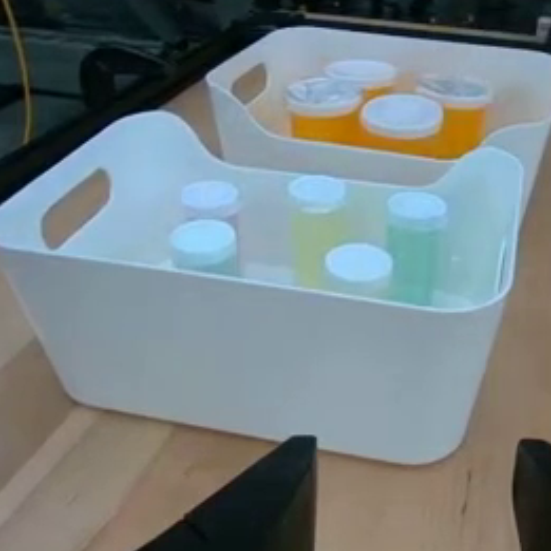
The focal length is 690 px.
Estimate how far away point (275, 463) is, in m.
0.094
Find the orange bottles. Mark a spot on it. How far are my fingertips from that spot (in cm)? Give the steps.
Where the fingertips would meet: at (420, 474), depth ≈ 11.0 cm
Orange bottles: at (400, 117), depth ≈ 37.6 cm
Ahead = object depth - fingertip depth = 37.6 - 11.0 = 26.6 cm
Right of the fingertips ≈ 1.4 cm
Down from the fingertips ≈ -15.0 cm
Total distance = √(ahead² + right² + down²) = √(26.6² + 1.4² + (-15.0)²) = 30.6 cm
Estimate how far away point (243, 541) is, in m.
0.071
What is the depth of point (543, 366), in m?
0.320
